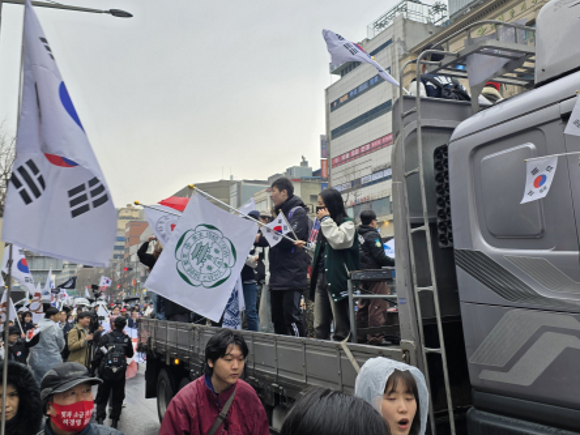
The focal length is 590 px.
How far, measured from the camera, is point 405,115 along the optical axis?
414cm

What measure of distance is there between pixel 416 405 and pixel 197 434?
1241mm

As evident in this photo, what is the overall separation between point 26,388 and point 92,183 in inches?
57.9

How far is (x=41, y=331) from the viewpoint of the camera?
361 inches

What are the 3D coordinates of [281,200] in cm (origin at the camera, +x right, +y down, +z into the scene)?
(-10, -20, 684)

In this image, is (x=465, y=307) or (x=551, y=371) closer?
(x=551, y=371)

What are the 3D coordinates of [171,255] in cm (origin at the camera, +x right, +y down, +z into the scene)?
(-122, 39, 607)

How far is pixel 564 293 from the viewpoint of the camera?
291 centimetres

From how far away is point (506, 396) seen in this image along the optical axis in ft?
10.7

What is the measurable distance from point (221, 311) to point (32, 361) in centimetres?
449

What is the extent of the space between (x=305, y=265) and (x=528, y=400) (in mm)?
3708

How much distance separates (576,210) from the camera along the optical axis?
2887 mm

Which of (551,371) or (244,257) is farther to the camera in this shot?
(244,257)

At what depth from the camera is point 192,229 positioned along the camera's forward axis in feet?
20.5

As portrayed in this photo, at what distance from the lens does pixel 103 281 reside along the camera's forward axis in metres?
22.2

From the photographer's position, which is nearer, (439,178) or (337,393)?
(337,393)

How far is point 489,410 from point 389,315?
2.28m

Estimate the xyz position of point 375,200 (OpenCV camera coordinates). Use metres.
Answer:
(6.95, -1.42, 48.24)

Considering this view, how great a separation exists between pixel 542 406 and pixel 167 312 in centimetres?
717

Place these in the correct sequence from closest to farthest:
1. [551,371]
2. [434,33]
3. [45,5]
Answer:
[551,371] < [45,5] < [434,33]

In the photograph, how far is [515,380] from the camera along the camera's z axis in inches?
125

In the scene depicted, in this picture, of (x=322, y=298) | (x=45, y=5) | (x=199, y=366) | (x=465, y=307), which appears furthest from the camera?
(x=199, y=366)

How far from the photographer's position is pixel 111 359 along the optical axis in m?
9.43
